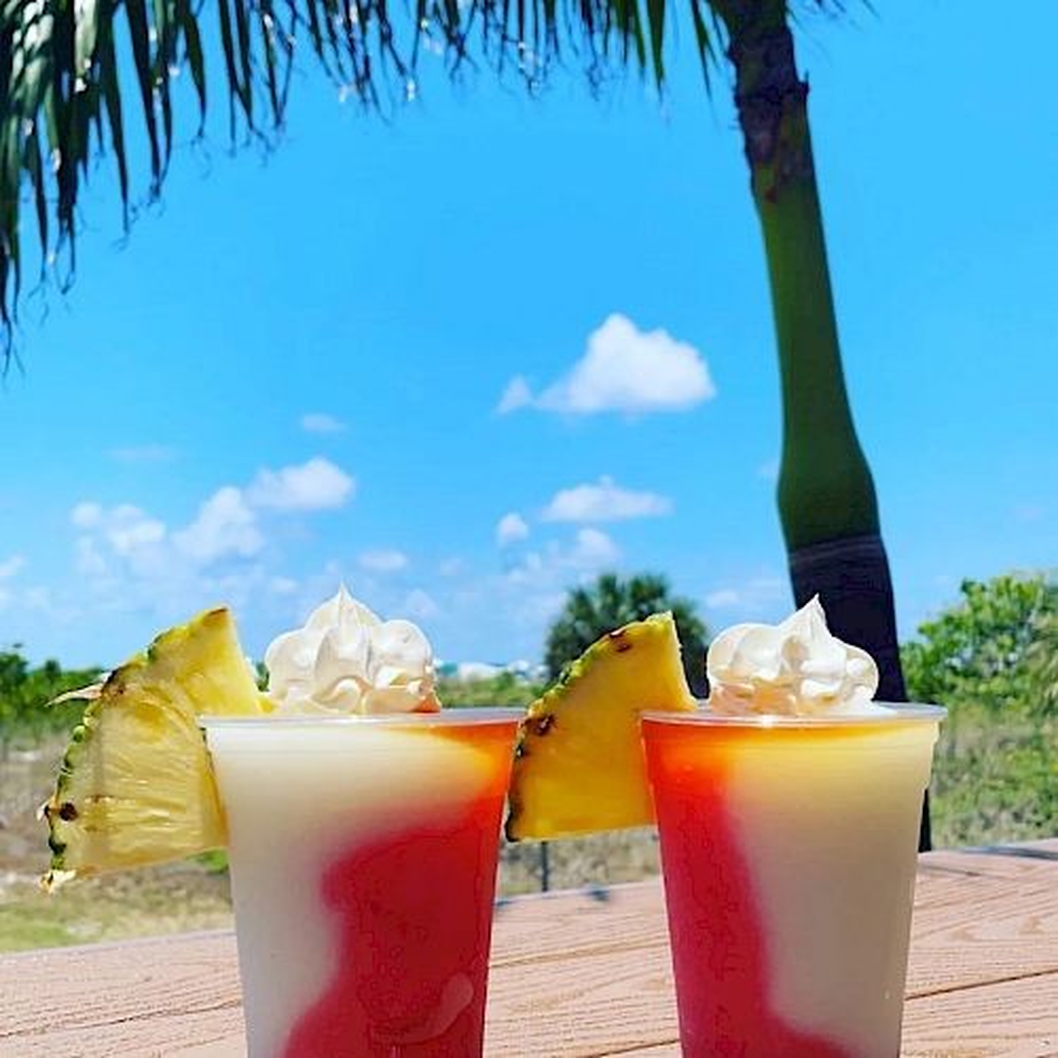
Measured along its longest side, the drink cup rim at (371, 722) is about 9.3 centimeters.
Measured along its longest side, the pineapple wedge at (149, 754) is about 9.5 centimeters.
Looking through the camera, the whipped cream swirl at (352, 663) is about 63.7 centimeters away.
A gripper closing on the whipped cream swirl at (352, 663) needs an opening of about 4.9 centimeters.
